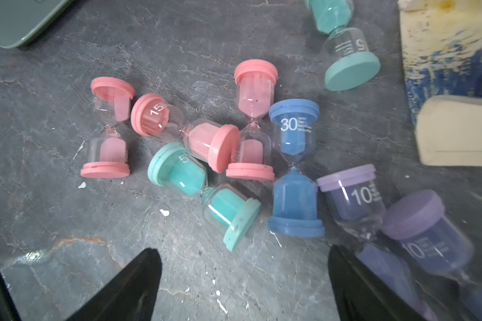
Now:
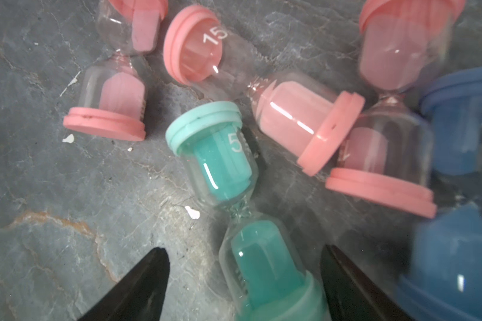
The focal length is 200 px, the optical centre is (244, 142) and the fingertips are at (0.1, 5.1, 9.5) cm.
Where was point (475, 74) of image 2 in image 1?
[275, 106]
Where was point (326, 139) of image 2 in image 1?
[216, 151]
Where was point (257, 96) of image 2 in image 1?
[185, 135]
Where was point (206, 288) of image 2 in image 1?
[178, 256]
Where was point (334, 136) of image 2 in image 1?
[219, 148]
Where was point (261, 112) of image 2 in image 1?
[188, 143]
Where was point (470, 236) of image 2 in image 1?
[289, 182]
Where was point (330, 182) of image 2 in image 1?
[226, 172]
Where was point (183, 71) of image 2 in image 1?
[145, 131]
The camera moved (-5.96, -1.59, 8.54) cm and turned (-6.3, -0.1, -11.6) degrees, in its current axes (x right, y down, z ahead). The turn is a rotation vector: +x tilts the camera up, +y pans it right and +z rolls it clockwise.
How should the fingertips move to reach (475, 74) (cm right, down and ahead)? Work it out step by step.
Same point in image 1: (275, 106)
Lens distortion: small
Without the rotation = (275, 106) rotated by (6.3, 0.1, 11.6) degrees = (285, 90)
Parallax in x = 285 - 475 = -190 px
Pixels from centre = 285 - 244 = 41 px
Depth = (focal length * move right - pixels from centre * move ahead) / parallax = (200 * (-5.96) - 41 * 8.54) / (-190) = (-1192 - 350.14) / (-190) = -1542.14 / (-190) = 8.1 cm
Right of the camera: about 9.4 cm
Down from the camera: about -2.6 cm
From the fingertips = (right, down, depth) - fingertips = (9.4, -2.6, 8.1) - (0.1, 5.1, 9.5) = (9.3, -7.7, -1.4) cm
Would the fingertips close on that exact spot? no
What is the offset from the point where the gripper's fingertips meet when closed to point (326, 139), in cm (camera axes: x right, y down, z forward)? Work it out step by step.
Same point in image 1: (216, 151)
Lens distortion: small
Without the rotation = (216, 151) rotated by (6.3, 0.1, 11.6) degrees = (217, 123)
Parallax in x = 217 - 326 = -109 px
Pixels from centre = 217 - 244 = -27 px
Depth = (focal length * move right - pixels from centre * move ahead) / parallax = (200 * (-5.96) - (-27) * 8.54) / (-109) = (-1192 - (-230.58)) / (-109) = -961.42 / (-109) = 8.8 cm
Right of the camera = (x - centre x) * depth / focal length = (326 - 244) * 8.8 / 200 = 3.6 cm
Down from the camera = (y - centre y) * depth / focal length = (139 - 142) * 8.8 / 200 = -0.1 cm
From the fingertips = (right, down, depth) - fingertips = (3.6, -0.1, 8.8) - (0.1, 5.1, 9.5) = (3.5, -5.2, -0.7) cm
Would the fingertips close on that exact spot? no
